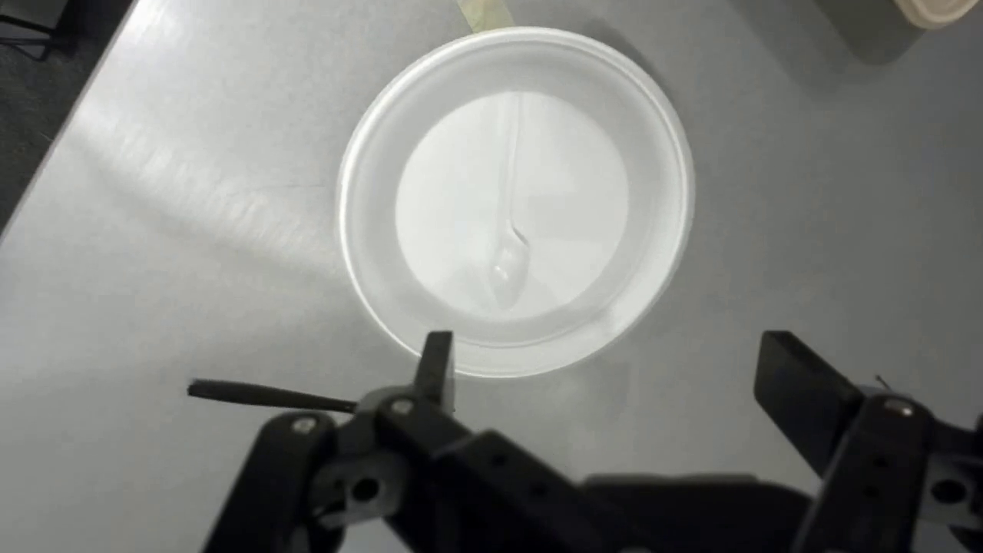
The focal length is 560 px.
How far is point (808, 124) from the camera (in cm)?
38.0
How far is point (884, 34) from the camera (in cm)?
36.6
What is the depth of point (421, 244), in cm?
35.8
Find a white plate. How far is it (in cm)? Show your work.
Pixel: (602, 213)
Edges: (339, 234), (692, 169)
Size in the image = √((692 - 339)² + (234 - 169)²) = 359 px
True size ≈ 21.7 cm
Depth = focal length × true size / size in the image = 560 × 21.7 / 359 = 33.8 cm
